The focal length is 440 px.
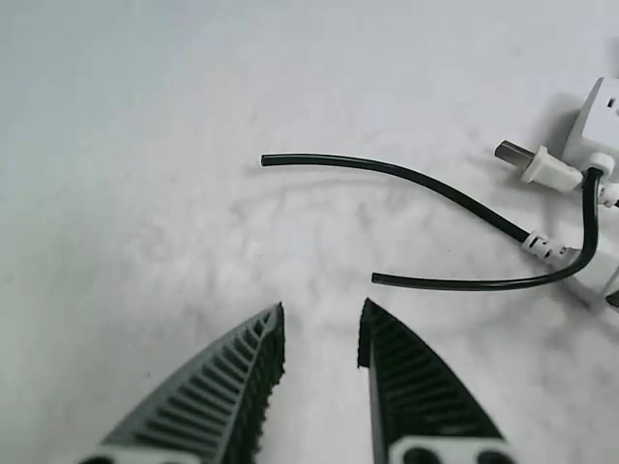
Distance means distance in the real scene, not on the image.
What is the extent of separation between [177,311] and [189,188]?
5.0 centimetres

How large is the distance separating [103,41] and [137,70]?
0.089 ft

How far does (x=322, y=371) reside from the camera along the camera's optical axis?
14.9 centimetres

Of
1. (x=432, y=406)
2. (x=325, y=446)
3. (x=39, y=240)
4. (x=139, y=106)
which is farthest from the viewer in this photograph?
(x=139, y=106)

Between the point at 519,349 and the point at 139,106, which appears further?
the point at 139,106

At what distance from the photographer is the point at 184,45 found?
0.687 ft

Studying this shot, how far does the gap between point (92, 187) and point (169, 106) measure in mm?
48

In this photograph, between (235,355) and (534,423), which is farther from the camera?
(534,423)

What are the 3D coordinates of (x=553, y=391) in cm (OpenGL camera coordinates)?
(8.3, -5.4, -14.5)

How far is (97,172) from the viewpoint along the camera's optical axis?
0.603 ft

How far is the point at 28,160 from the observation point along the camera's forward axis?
0.187 m

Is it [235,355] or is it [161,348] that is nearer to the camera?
[235,355]

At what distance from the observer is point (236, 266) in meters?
0.165

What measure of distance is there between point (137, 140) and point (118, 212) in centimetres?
3.4

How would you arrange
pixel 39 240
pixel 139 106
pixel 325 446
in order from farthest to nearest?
pixel 139 106 → pixel 39 240 → pixel 325 446

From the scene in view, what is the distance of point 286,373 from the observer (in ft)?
0.490

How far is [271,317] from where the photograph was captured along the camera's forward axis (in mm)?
118

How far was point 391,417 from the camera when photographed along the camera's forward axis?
0.086 meters

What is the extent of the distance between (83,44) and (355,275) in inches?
6.73

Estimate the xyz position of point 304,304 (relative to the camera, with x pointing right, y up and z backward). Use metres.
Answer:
(0.001, -0.028, -0.159)

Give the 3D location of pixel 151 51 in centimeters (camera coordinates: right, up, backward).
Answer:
(-7.1, 8.3, -20.9)

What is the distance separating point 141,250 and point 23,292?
45 mm

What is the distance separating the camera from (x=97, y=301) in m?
0.162
